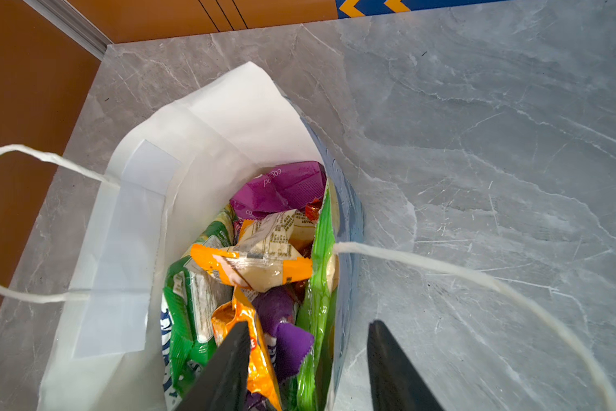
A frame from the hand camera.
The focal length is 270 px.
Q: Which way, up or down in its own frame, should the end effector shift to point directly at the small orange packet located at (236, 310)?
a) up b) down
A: b
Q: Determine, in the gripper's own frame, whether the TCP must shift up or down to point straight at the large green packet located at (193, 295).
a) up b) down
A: b
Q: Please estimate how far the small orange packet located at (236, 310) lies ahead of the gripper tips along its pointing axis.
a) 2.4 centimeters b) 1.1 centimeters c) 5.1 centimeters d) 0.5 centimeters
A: c
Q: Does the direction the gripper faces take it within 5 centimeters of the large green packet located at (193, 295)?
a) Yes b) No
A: b
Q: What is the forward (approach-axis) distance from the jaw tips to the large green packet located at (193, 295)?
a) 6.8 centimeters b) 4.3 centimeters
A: a
